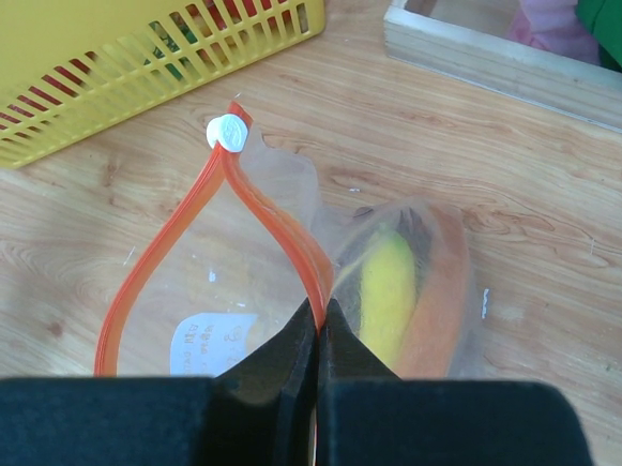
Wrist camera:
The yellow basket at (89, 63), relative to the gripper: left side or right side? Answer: left
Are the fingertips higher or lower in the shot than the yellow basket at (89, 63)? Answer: lower
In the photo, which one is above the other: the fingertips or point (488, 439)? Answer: the fingertips
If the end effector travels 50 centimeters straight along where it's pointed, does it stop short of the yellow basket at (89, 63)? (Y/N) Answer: N
